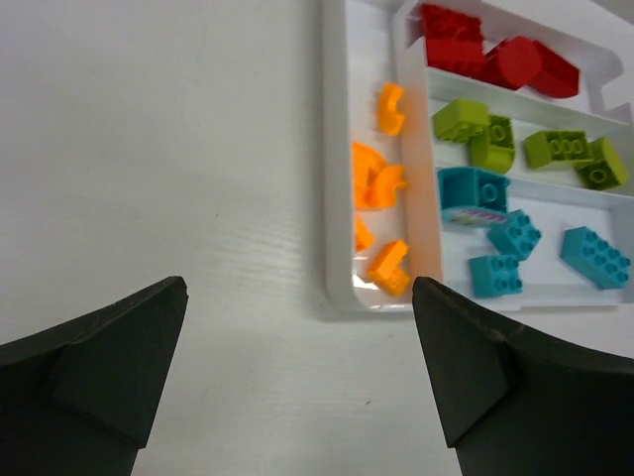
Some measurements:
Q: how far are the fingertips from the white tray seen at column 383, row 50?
The fingertips are 260 mm from the white tray.
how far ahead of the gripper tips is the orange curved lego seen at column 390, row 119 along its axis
Roughly 180 mm.
